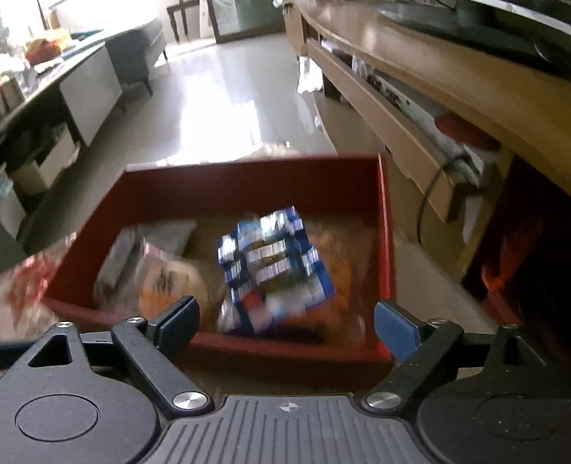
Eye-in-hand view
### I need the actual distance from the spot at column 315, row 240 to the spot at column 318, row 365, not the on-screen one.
105 millimeters

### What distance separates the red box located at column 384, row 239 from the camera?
218 millimeters

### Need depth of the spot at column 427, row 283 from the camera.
260 millimeters

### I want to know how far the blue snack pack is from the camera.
223 millimeters

